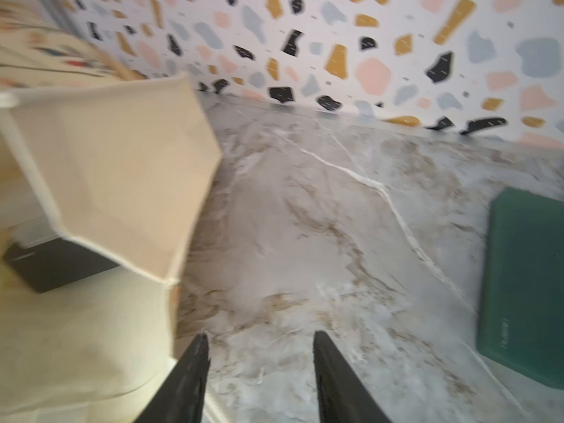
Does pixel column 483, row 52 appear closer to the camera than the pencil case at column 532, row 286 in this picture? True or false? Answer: False.
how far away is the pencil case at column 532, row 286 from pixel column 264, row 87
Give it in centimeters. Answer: 49.0
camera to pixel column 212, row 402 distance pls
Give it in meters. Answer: 0.258
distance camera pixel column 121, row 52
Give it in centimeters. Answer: 55.4
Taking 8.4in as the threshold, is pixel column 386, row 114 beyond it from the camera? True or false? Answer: True.
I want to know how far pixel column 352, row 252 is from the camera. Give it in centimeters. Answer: 32.8
